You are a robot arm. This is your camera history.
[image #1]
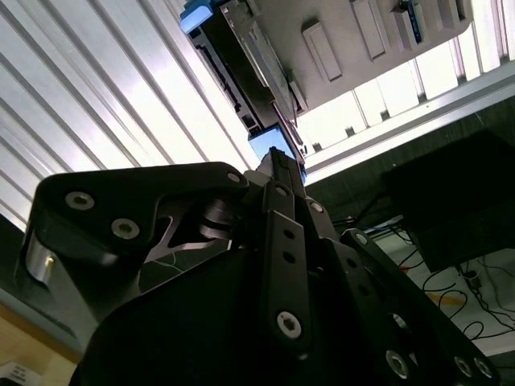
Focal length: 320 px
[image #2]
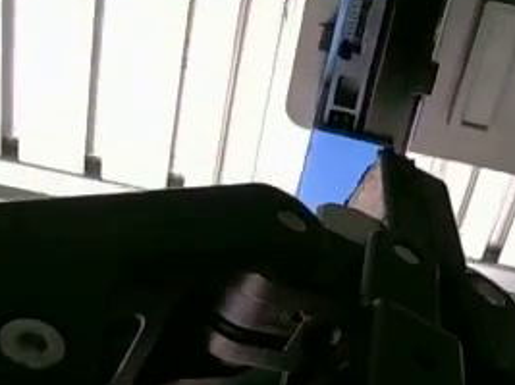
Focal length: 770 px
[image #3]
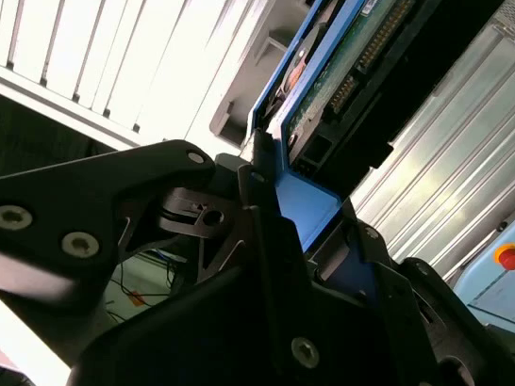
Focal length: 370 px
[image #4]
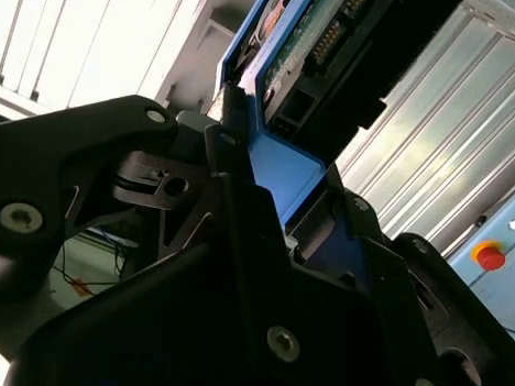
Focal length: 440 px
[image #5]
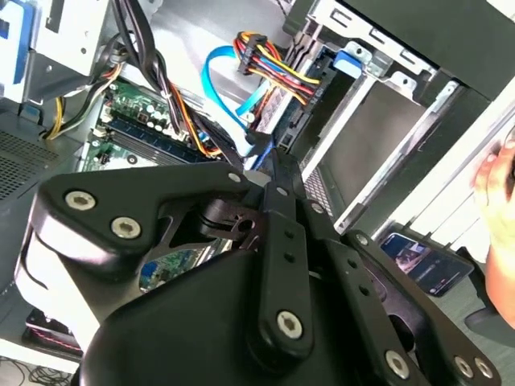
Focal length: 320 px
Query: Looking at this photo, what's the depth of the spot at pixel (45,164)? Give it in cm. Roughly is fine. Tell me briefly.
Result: Approximately 32 centimeters.
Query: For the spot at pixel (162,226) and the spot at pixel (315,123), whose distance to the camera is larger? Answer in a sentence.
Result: I'd go with the spot at pixel (315,123).
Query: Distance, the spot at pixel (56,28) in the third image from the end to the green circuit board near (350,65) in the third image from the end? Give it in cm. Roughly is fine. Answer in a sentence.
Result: It comes to 43 centimeters.
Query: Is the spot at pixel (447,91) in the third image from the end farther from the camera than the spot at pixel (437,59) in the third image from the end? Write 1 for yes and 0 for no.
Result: 1
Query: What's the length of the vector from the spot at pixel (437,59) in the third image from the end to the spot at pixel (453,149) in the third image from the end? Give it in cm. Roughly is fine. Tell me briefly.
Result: About 42 centimeters.
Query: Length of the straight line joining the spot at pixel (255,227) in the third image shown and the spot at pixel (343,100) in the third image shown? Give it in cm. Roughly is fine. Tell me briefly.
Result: roughly 5 centimeters
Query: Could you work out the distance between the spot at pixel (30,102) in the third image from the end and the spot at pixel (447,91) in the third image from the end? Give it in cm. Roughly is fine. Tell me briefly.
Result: 51 centimeters
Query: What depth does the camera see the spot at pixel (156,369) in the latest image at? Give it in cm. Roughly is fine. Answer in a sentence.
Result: I'd say 5 centimeters.
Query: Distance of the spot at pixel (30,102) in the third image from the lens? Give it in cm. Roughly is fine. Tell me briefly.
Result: 47 centimeters.
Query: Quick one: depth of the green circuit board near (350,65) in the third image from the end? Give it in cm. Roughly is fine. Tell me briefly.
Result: 12 centimeters or so.
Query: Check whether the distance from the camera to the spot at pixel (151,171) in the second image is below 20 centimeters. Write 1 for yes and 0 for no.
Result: 0
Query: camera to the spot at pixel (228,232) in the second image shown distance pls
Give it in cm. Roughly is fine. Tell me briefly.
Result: 11 centimeters or so.
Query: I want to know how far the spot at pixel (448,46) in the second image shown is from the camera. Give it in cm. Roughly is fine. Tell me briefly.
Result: Around 32 centimeters.
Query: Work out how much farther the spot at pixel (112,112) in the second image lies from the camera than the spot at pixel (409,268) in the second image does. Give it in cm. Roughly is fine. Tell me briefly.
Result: Looks like 25 centimeters.
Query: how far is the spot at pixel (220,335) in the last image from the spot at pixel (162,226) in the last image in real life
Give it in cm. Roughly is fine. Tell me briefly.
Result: Roughly 4 centimeters.
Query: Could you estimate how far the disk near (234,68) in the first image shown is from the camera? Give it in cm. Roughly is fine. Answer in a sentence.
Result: It's roughly 17 centimeters from the lens.
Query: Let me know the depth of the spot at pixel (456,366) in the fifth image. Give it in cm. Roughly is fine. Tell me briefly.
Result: Approximately 8 centimeters.
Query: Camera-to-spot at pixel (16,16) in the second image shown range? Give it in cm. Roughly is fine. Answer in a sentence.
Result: That's 35 centimeters.
